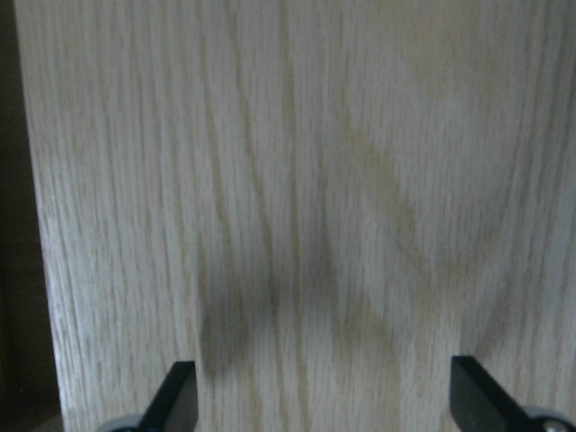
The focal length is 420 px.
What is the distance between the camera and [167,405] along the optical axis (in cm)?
11.7

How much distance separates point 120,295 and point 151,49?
94 mm

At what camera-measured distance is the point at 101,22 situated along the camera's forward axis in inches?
5.81

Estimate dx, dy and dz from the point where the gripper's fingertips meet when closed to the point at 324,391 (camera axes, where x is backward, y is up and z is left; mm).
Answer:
(-8, -13, -2)

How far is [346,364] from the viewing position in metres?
0.17

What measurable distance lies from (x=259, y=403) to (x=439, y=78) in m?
0.14

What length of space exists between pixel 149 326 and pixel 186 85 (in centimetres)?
9.4

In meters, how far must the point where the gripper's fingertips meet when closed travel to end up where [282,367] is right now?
0.02

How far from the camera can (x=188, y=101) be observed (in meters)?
0.15

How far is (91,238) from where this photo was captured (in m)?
0.16

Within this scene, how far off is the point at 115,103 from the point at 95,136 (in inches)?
0.56

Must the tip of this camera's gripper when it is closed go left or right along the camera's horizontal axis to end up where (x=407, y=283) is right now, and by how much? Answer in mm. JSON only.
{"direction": "right", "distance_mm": 33}

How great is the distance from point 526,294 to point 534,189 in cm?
4.0

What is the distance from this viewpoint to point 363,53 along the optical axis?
14.9 cm

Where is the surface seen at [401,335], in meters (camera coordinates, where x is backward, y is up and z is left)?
(-0.164, -0.046, -0.044)

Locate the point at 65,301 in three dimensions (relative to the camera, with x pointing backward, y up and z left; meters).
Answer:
(-0.164, -0.033, 0.088)

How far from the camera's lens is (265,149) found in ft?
0.51

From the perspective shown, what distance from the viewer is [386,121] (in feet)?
0.50

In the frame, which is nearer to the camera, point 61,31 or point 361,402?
point 61,31

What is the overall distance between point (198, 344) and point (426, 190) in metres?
0.11

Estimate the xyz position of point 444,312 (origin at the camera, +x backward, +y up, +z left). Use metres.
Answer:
(-0.162, -0.037, -0.060)

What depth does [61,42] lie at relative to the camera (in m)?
0.15

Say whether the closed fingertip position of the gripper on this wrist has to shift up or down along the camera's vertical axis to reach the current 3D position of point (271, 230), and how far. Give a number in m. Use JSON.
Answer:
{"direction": "up", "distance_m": 0.053}
